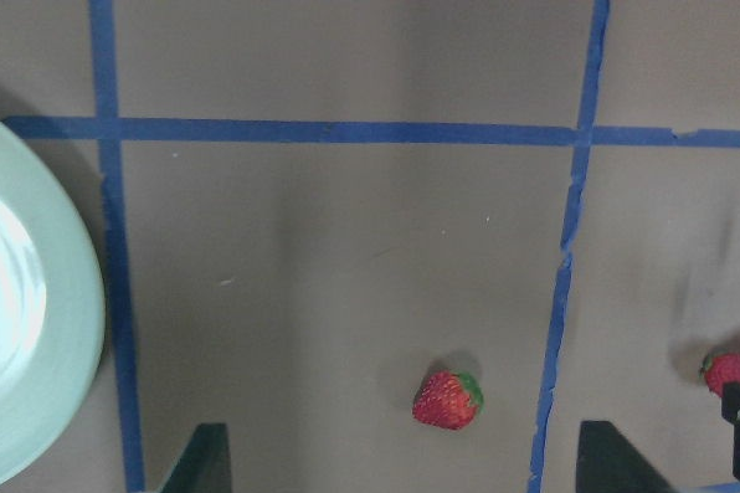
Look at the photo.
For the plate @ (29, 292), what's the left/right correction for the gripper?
It comes to 6.5 inches to the left.
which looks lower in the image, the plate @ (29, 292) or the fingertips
In the image, the fingertips appear lower than the plate @ (29, 292).
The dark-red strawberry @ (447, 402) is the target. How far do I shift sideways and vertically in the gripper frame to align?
Move 1.3 inches to the right and 1.9 inches down.
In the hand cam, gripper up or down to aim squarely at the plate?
Go up.
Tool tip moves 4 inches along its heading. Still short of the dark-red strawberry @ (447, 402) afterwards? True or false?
True
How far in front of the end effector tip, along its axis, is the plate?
4.3 inches or so.
